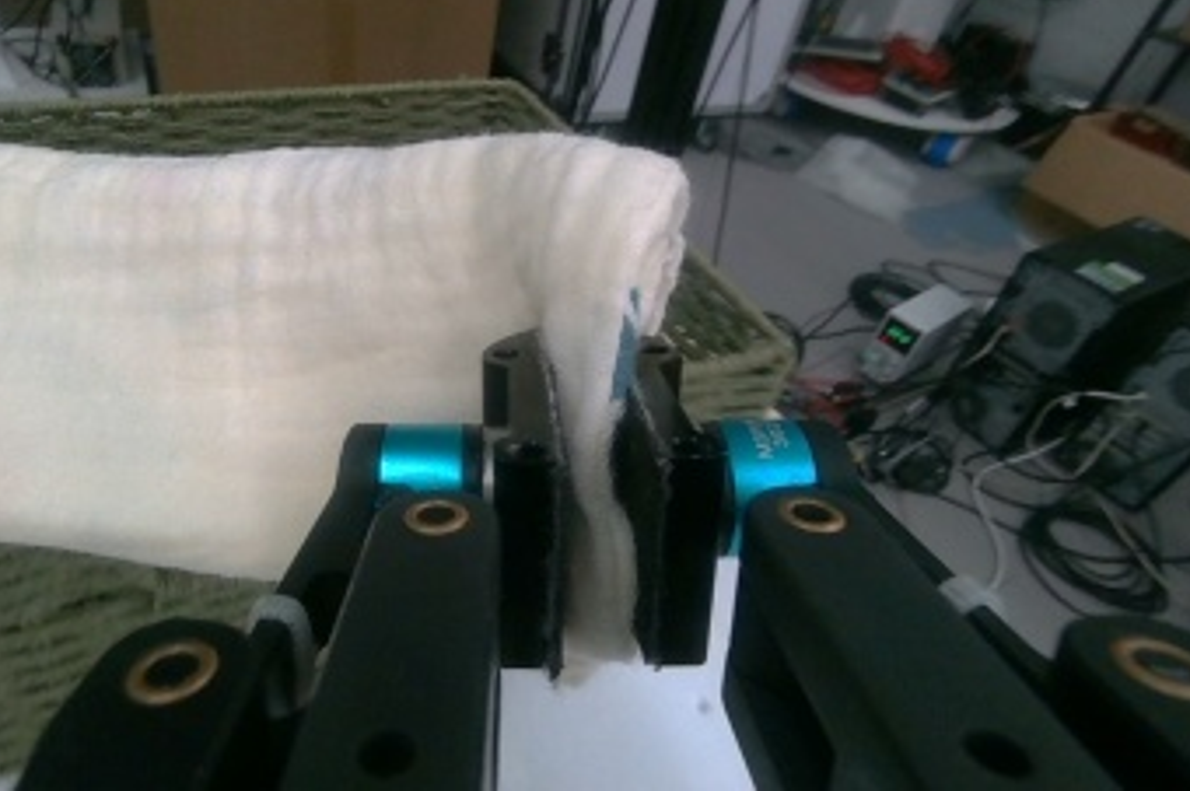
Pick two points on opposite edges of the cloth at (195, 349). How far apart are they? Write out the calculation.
True span ≈ 8.3 cm
Endpoints: (167, 565), (221, 160)
Apparent span = √((221 - 167)² + (565 - 160)²) = 409 px
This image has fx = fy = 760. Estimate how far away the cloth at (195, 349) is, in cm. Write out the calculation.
Distance from the camera = focal length × true span / apparent span = 760 × 8.3 / 409 = 15.4 cm
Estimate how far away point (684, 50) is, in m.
1.199
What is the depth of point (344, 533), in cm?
7.5
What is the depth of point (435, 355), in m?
0.144
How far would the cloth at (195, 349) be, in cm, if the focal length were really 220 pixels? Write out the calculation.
Distance from the camera = focal length × true span / apparent span = 220 × 8.3 / 409 = 4.5 cm
